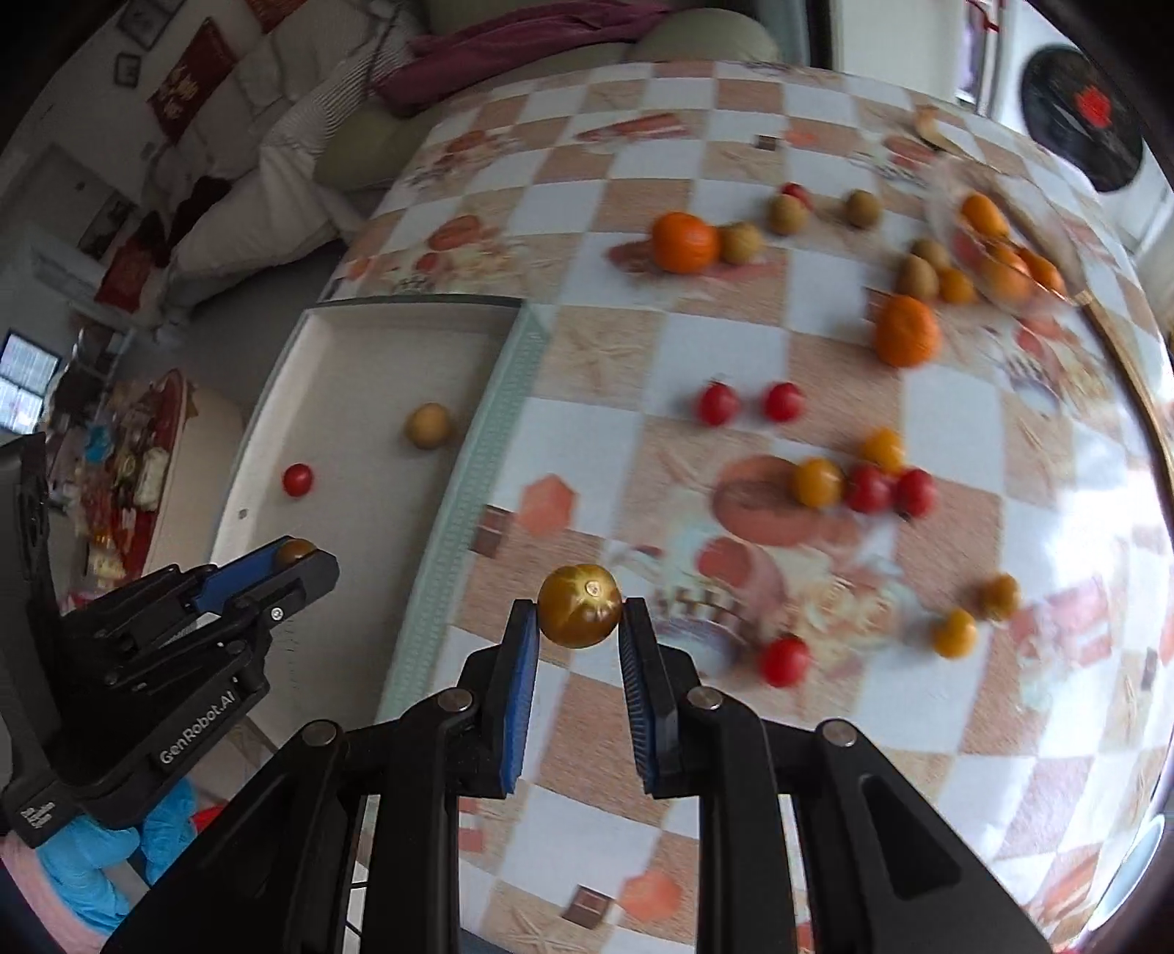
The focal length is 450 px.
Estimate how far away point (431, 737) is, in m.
0.064
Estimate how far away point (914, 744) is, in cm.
13.7
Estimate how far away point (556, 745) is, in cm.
18.8
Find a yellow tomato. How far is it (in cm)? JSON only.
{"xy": [580, 601], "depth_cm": 11.3}
